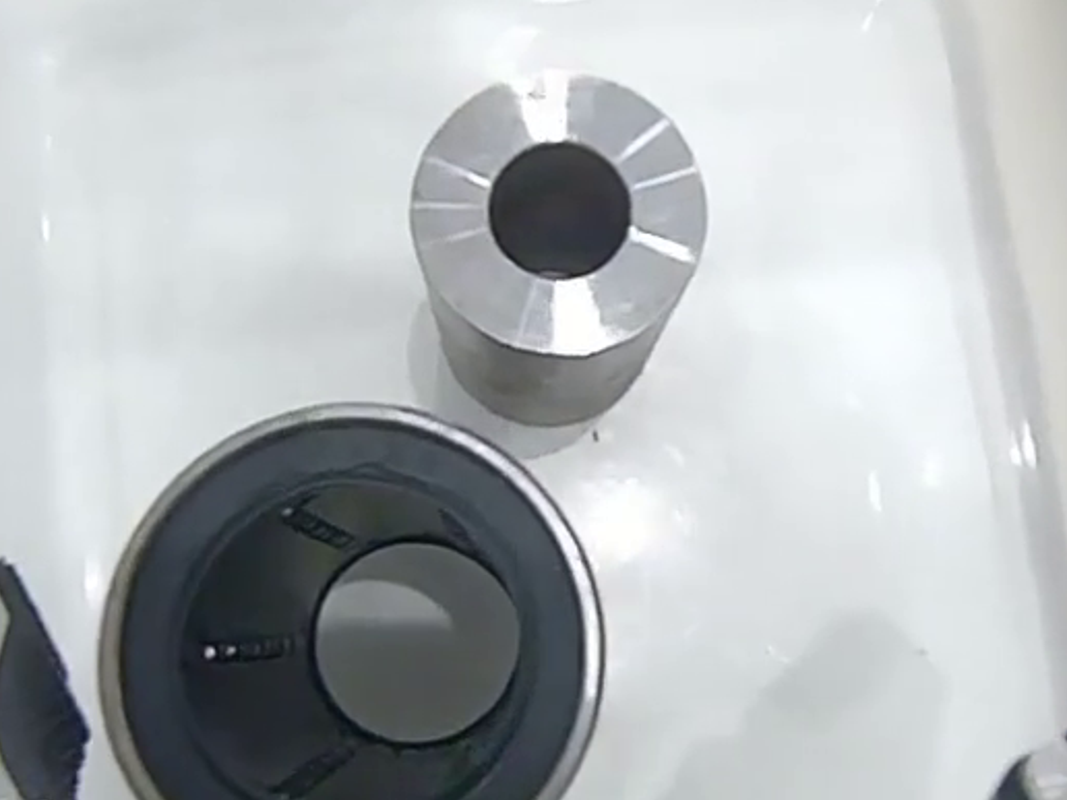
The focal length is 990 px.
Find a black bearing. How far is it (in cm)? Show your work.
Pixel: (242, 755)
Edge pixels: (102, 658), (600, 658)
Apparent size = 600 − 102 = 498 px
True size ≈ 5.0 cm
Distance = focal length × true size ÷ apparent size = 990 × 5.0 ÷ 498 = 9.9 cm
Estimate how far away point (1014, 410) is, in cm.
17.6
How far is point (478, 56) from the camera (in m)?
0.181
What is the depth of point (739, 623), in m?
0.171
